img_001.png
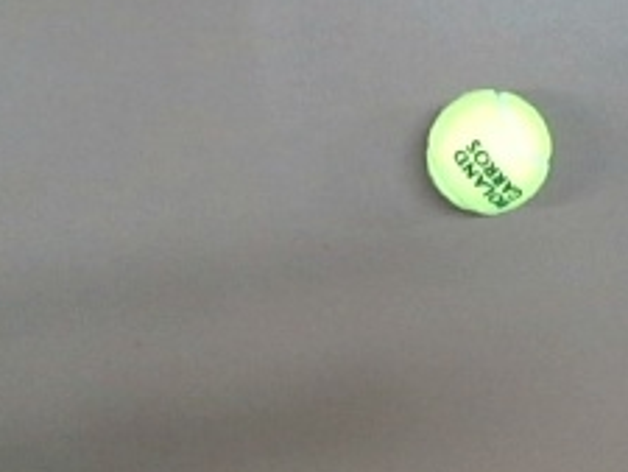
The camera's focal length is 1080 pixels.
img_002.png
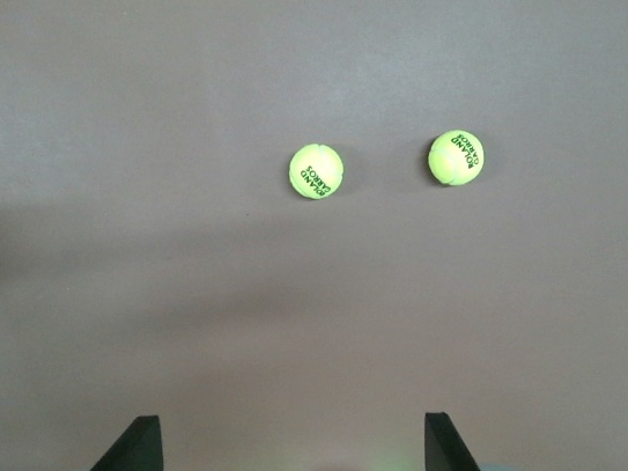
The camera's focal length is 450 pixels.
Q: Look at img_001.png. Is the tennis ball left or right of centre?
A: right
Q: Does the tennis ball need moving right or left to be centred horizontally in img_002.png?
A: left
